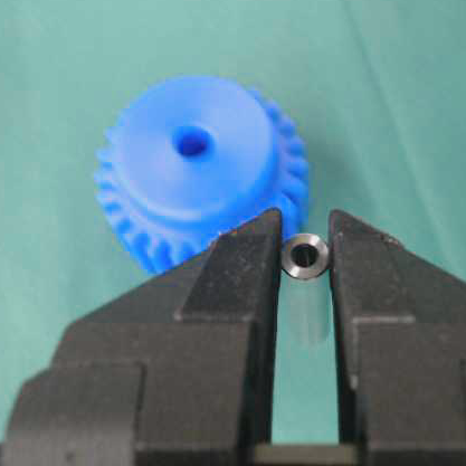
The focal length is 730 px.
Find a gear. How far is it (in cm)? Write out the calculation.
Pixel: (202, 153)
Opposite edges: (97, 194), (299, 139)
Size in the image = sqrt((299 - 97)^2 + (194 - 139)^2) = 209 px
Physical size ≈ 7.8 cm
Depth = focal length * physical size / size in the image = 730 * 7.8 / 209 = 27.2 cm
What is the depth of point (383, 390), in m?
0.084
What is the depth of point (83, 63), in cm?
33.4
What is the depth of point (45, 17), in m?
0.347
